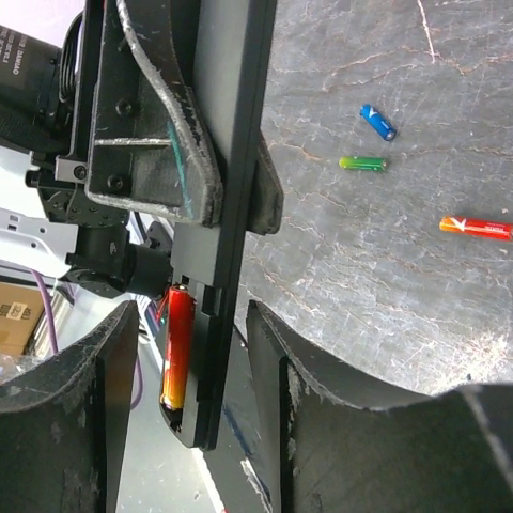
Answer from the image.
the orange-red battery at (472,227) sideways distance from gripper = Right: 18.0 centimetres
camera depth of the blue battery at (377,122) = 34.2 centimetres
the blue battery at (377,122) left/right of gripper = Right
